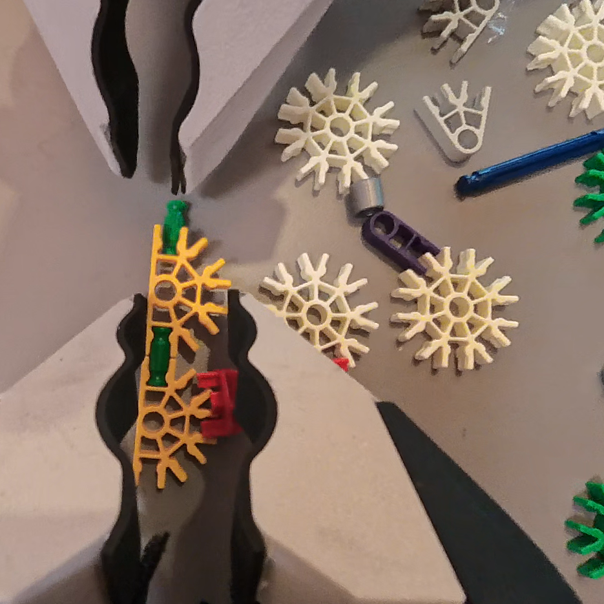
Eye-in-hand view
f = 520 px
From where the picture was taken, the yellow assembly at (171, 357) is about 14.3cm away.
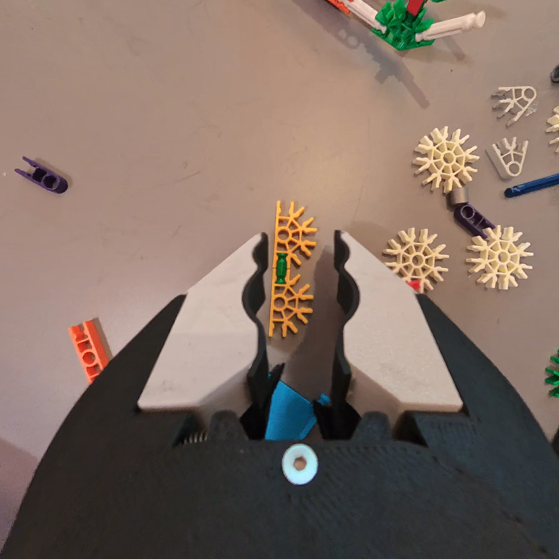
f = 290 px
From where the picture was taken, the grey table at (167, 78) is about 16.5cm away.
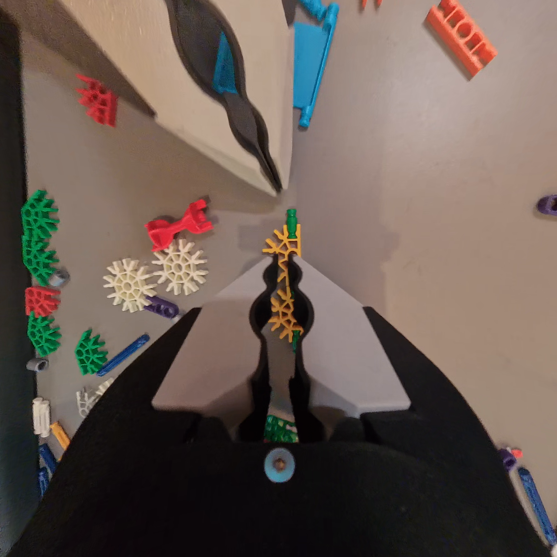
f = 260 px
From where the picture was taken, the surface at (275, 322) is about 17.3cm away.
